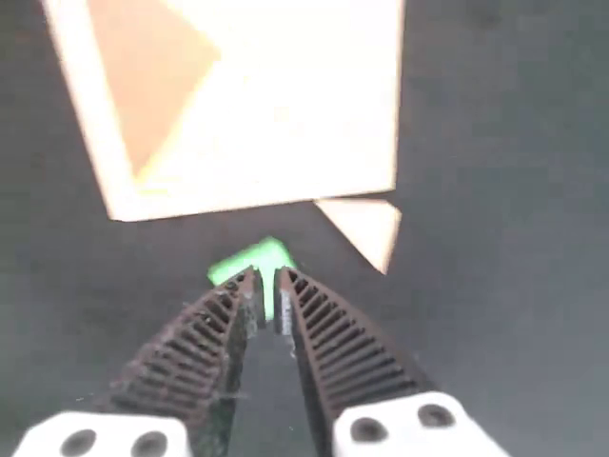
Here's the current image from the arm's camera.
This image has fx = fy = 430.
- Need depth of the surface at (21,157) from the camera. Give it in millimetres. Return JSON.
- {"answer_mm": 182}
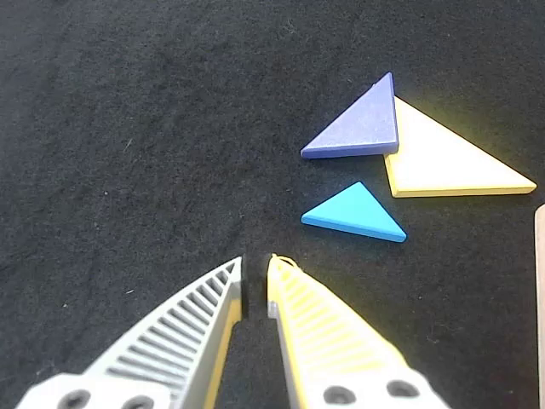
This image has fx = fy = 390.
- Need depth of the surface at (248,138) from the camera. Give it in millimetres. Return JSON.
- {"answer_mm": 211}
